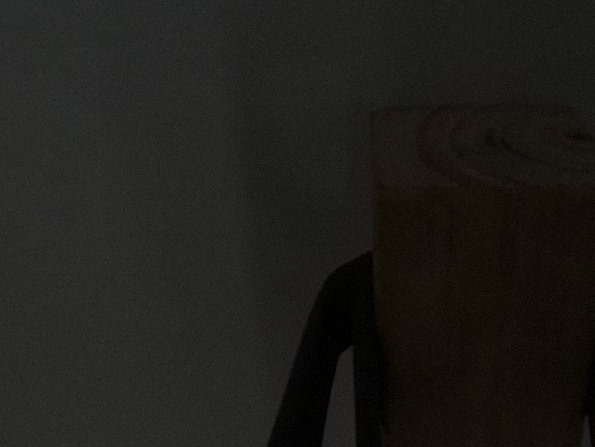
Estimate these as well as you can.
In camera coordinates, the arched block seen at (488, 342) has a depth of 9.6 cm.
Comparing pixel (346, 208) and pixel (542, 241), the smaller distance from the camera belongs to pixel (542, 241).
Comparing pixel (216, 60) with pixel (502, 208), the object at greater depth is pixel (216, 60).
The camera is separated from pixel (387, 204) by 9.0 cm.
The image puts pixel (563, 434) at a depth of 10.2 cm.
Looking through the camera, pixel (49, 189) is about 13.3 cm away.
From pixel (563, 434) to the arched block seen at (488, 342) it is 1.9 cm.
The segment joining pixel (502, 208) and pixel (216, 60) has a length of 5.1 cm.
